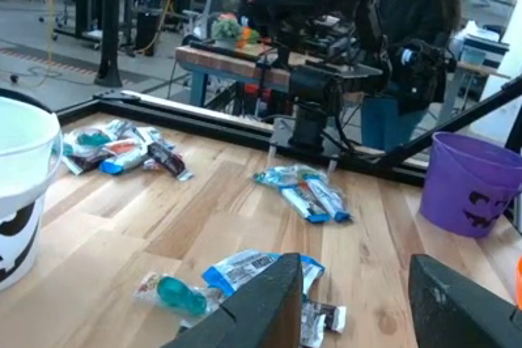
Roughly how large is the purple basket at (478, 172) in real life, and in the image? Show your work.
Physical size ≈ 12.2 cm
Edges: (427, 175), (511, 198)
Apparent size = √((511 − 427)² + (198 − 175)²) = 87 px
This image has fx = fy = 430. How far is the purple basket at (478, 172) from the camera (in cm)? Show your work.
Depth = focal length × physical size / apparent size = 430 × 12.2 / 87 = 60.3 cm
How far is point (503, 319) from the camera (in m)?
0.071
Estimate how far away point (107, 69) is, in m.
4.210
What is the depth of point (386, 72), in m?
0.905
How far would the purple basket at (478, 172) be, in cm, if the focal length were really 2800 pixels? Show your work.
Depth = focal length × physical size / apparent size = 2800 × 12.2 / 87 = 392.6 cm
